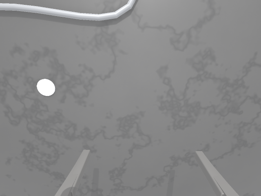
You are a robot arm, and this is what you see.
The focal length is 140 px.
Operator: The coin at <45, 87> closer than the spot at pixel <229, 134>? Yes or no?
Robot: yes
Operator: The spot at pixel <82, 5> or the spot at pixel <19, 109>: which one is nearer the camera?
Robot: the spot at pixel <82, 5>
Operator: Tell me which of the spot at pixel <125, 22> and the spot at pixel <172, 124> is more distant from the lens.
Robot: the spot at pixel <172, 124>
Operator: From where this photo was taken, how far away is the spot at pixel <32, 62>?
Robot: 15.7cm
